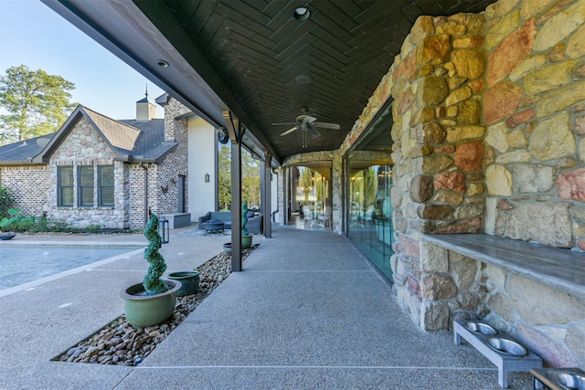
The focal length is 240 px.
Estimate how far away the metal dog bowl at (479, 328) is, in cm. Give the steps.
Edge pixels: (464, 324), (497, 332)
Physical size ≈ 26.2 cm
Size in the image = √((497 - 464)² + (332 - 324)²) = 34 px
Depth = focal length · physical size / size in the image = 240 · 26.2 / 34 = 184.9 cm
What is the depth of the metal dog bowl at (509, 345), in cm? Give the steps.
Edge pixels: (486, 341), (527, 352)
Physical size ≈ 29.4 cm
Size in the image = √((527 - 486)² + (352 - 341)²) = 42 px
Depth = focal length · physical size / size in the image = 240 · 29.4 / 42 = 168.0 cm
